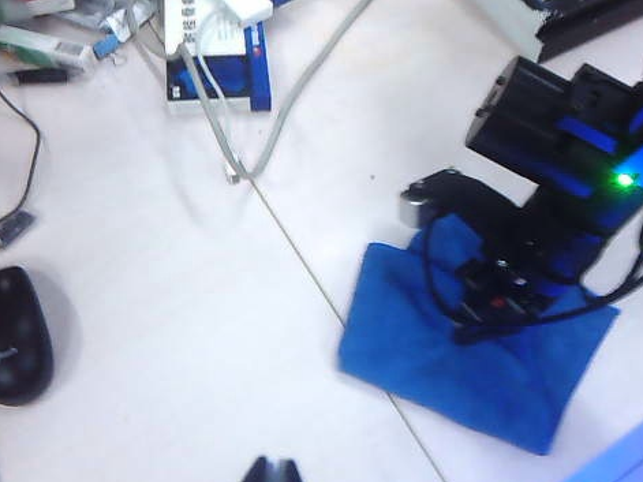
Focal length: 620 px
How far is the black mouse @ (0,329) from where the fingertips are?
A: 89.5 centimetres B: 20.7 centimetres C: 43.0 centimetres
C: 43.0 centimetres
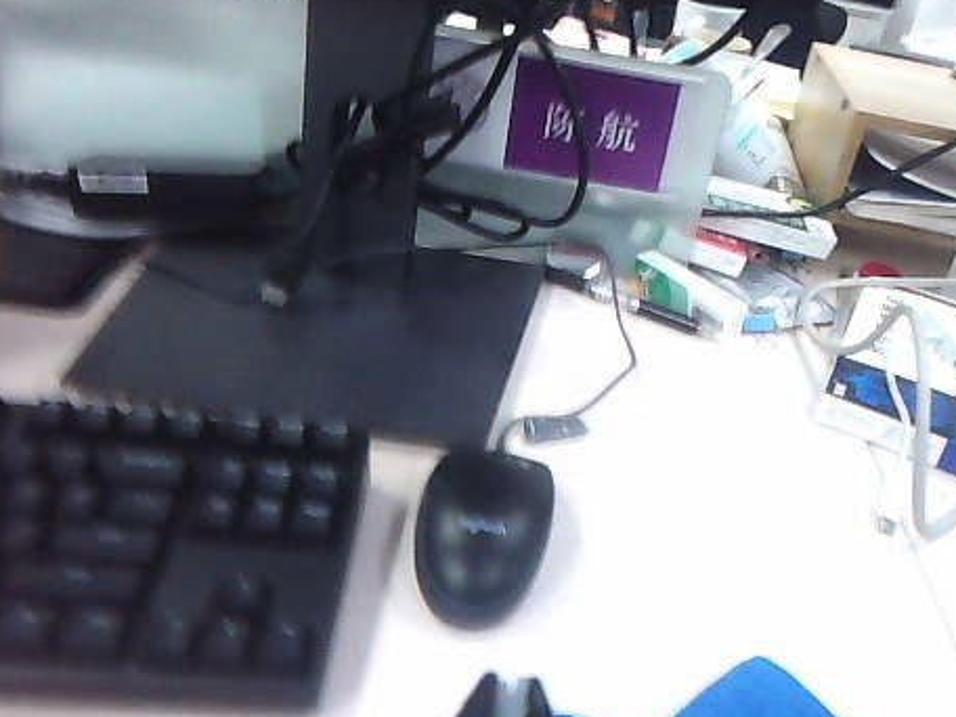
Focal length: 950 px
How far is the black mouse @ (485,514) from where the fingertips are?
A: 33.6 centimetres B: 20.1 centimetres
A: 33.6 centimetres
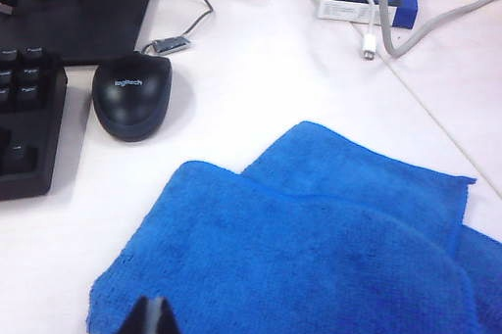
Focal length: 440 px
How far is the black mouse @ (130,84) from where the fingertips are?
A: 24.7 centimetres B: 48.0 centimetres
A: 24.7 centimetres
